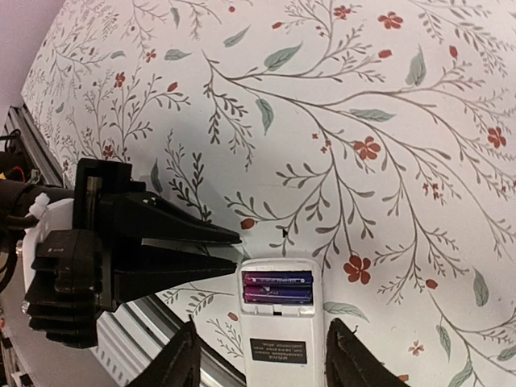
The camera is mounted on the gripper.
1. Robot, how far up or down in your own frame do you need to shift to line up with the dark label?
a. 7.0 cm down
b. 7.0 cm up
a
2. how far from the battery at (253, 278) are the gripper tips right now
a. 7.4 cm
b. 24.5 cm
c. 13.5 cm
a
3. Tell me the sideways offset of the dark label relative to the end effector.
0.9 cm right
